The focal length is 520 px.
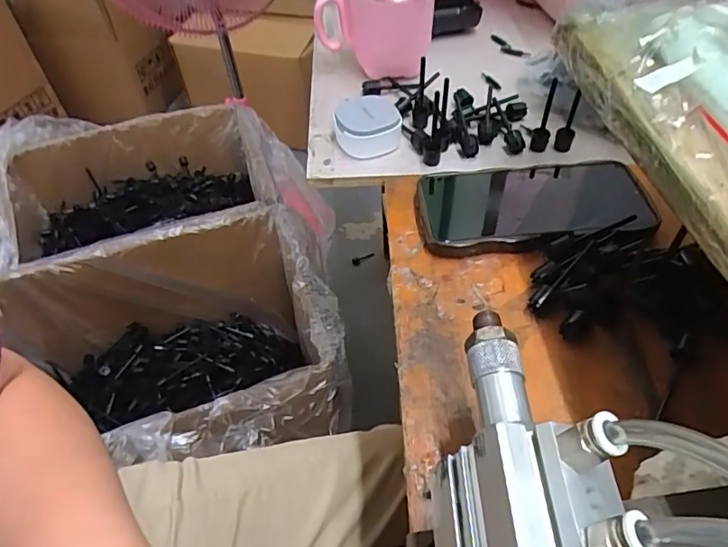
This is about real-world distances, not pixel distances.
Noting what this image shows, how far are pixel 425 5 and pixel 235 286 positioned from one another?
0.530 metres

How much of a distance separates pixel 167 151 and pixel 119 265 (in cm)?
34.2

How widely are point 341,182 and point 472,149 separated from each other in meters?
0.112

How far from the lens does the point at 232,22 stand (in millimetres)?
1086

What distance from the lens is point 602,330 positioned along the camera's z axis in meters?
0.312

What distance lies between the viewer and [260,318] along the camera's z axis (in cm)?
92.6

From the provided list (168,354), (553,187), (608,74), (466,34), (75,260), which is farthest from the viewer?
(168,354)

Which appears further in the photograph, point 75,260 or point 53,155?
point 53,155

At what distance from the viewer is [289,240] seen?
2.495ft

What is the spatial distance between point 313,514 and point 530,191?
36.6cm

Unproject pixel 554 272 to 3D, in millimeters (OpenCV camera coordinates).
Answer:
(123, -1, 330)

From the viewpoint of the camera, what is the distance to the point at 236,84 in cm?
124.2

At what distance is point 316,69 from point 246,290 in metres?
0.425

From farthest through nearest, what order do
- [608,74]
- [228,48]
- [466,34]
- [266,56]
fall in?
1. [266,56]
2. [228,48]
3. [466,34]
4. [608,74]

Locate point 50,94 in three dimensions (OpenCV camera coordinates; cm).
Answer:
(-95.0, -54.2, 161.5)

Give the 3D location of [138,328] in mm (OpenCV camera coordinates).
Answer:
(-375, 91, 874)

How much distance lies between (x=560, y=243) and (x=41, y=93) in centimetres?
171.4

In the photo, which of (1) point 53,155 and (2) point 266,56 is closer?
(1) point 53,155

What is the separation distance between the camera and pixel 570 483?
170mm

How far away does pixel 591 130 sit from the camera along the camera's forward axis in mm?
463

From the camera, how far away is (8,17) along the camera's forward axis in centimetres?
146.1

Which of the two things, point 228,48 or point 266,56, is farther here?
point 266,56

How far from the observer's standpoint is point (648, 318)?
0.313m
